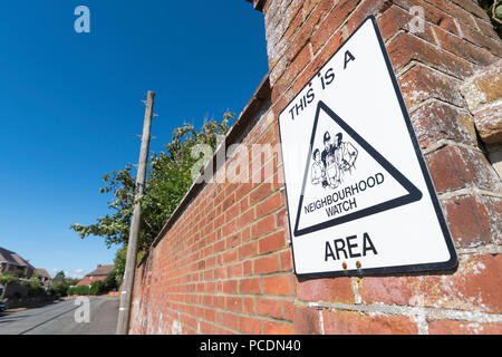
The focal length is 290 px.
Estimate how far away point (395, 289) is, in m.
0.527
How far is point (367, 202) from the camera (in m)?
0.581
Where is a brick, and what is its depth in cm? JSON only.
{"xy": [366, 324], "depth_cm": 56.5}
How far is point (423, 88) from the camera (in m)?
0.537
